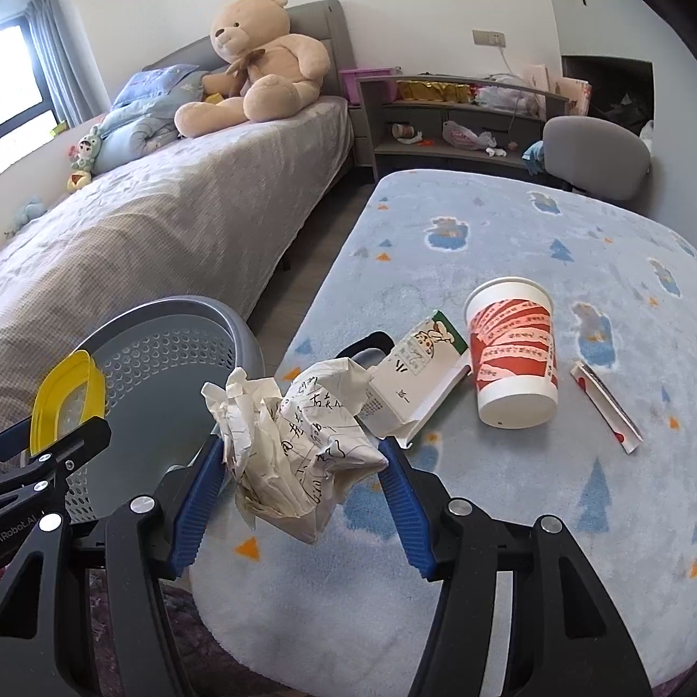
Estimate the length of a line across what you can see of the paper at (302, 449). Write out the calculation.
Actual span ≈ 4.9 cm
Edge pixels: (226, 464), (366, 437)
Apparent span = √((366 − 226)² + (464 − 437)²) = 143 px
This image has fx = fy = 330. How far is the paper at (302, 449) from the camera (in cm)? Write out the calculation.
Depth = focal length × actual span ÷ apparent span = 330 × 4.9 ÷ 143 = 11.3 cm
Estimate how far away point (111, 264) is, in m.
0.495
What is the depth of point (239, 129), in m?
0.896
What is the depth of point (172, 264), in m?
0.619
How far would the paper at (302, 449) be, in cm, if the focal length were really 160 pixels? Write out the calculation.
Depth = focal length × actual span ÷ apparent span = 160 × 4.9 ÷ 143 = 5.5 cm
